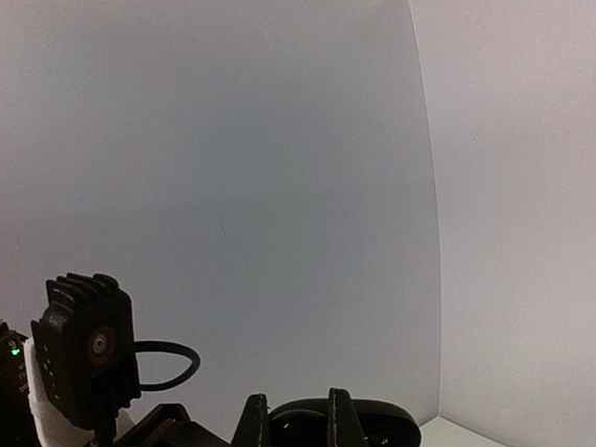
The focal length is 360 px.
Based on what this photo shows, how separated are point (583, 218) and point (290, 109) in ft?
1.504

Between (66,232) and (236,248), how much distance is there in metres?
0.217

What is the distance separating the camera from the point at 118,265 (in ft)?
1.282

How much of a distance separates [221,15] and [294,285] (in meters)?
0.405

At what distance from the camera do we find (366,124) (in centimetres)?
57.4

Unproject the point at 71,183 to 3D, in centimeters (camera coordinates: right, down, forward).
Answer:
(-26.5, -4.8, 36.5)

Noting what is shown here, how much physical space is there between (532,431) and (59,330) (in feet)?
2.303

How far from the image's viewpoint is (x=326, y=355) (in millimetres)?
529

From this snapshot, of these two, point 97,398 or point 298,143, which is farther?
point 298,143

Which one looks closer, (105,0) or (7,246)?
(7,246)

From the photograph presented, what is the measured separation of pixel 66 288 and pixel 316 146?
1.494 ft

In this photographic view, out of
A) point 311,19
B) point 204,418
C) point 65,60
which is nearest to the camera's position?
point 65,60

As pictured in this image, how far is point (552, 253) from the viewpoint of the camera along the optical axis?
0.454 meters

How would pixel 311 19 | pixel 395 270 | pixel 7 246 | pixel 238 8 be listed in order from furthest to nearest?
pixel 395 270 > pixel 311 19 > pixel 238 8 > pixel 7 246

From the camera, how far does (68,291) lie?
0.104 meters

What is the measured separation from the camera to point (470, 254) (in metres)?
0.596

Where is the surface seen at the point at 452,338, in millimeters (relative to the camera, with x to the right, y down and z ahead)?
(303, 225, 639)

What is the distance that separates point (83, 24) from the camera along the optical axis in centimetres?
36.1

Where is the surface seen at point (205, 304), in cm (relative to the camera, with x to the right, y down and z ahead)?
(-11.8, 10.3, 44.2)

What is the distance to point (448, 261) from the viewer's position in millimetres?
643

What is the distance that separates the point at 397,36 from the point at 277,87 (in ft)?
1.002

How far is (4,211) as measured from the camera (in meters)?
0.323

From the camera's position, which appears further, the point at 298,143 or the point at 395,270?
the point at 395,270
